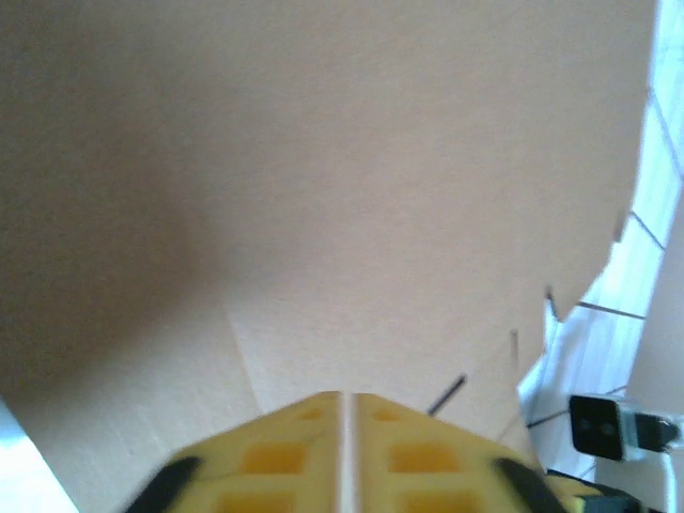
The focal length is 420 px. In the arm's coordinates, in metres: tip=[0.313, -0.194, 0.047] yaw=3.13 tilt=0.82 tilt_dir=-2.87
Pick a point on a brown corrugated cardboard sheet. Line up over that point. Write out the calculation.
Brown corrugated cardboard sheet: pixel (271, 203)
Going straight down, the gripper lands at: (245, 353)
Gap right in the image ≈ 0.012 m
Gap up in the image ≈ 0.042 m
Image right, in the arm's axes = (cos(yaw), sin(yaw)) = (cos(3.13), sin(3.13)) = (-1.000, 0.012)
Image up, in the arm's axes = (-sin(yaw), cos(yaw)) = (-0.012, -1.000)
Move = gap right × image right + gap up × image up = 0.012 × (-1.000, 0.012) + 0.042 × (-0.012, -1.000) = (-0.013, -0.042) m
New position = tip + move = (0.313, -0.194) + (-0.013, -0.042) = (0.300, -0.236) m
Distance to move = √((-0.013)² + (-0.042)²) = 0.044 m
Lined up already (within 0.02 m)? 0.044 ≥ 0.02, so no
